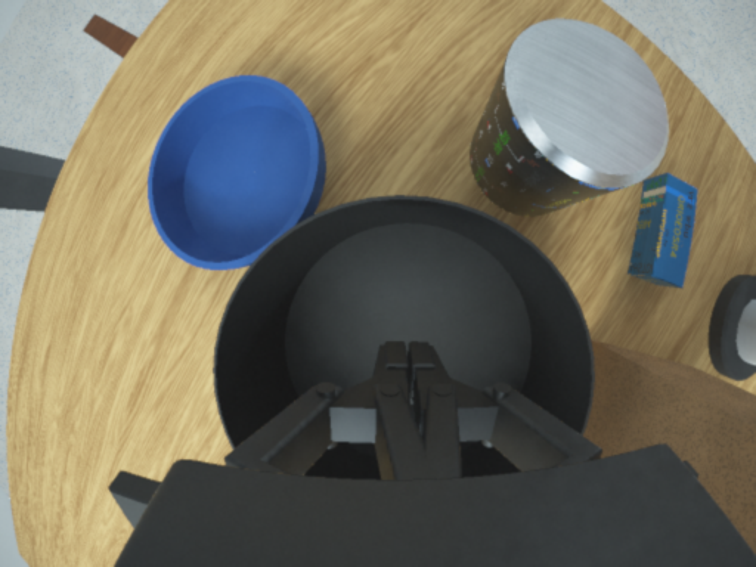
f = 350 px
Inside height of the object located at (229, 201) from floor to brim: 3.2 centimeters
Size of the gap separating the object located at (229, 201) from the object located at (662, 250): 21.1 centimeters
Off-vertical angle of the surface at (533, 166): 0 degrees
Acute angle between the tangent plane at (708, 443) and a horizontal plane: 90 degrees
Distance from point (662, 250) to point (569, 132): 13.4 centimeters
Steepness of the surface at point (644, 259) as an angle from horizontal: 90 degrees
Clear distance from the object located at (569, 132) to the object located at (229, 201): 8.8 centimeters
